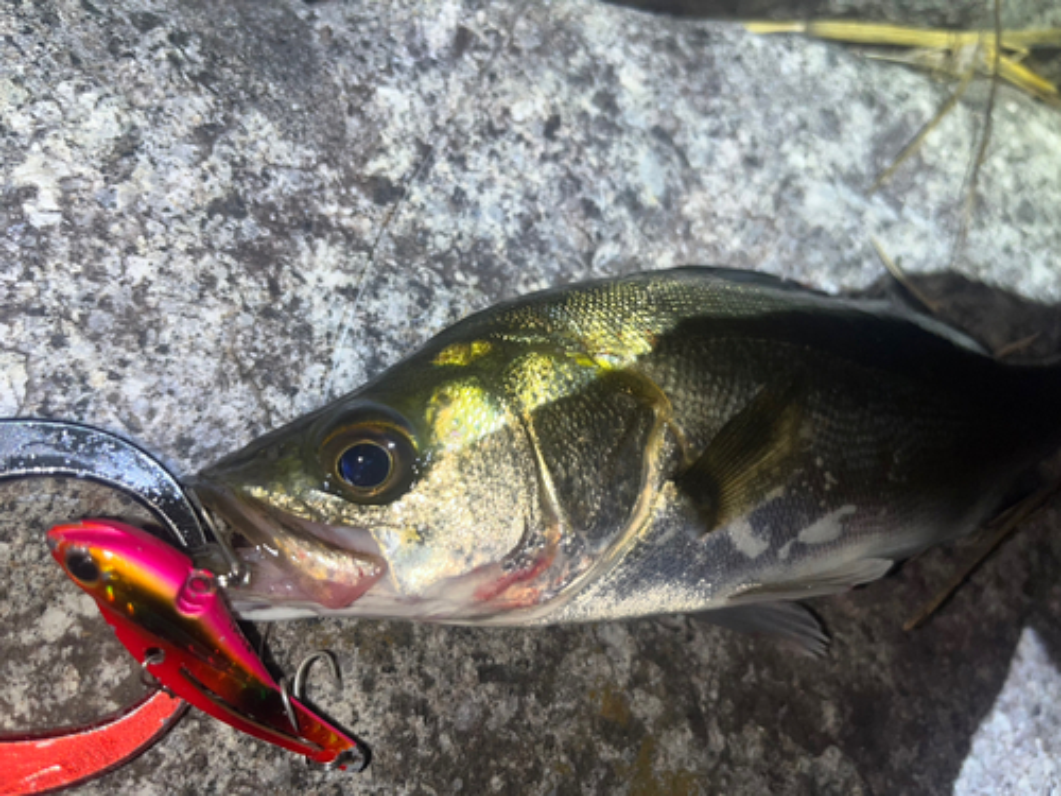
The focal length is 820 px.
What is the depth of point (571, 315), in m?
0.156
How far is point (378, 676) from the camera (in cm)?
16.9
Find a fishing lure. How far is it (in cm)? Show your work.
Location: (189, 635)
Edge pixels: (62, 525), (363, 767)
Apparent span = sqrt((363 - 62)**2 + (767 - 525)**2) = 386 px
True span ~ 6.7 cm
Distance from the camera = focal length * true span / apparent span = 820 * 6.7 / 386 = 14.2 cm
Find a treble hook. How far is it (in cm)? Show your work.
Location: (300, 695)
Edge pixels: (300, 663), (355, 771)
Apparent span = sqrt((355 - 300)**2 + (771 - 663)**2) = 121 px
True span ~ 2.4 cm
Distance from the camera = focal length * true span / apparent span = 820 * 2.4 / 121 = 16.3 cm
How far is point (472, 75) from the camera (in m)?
0.202
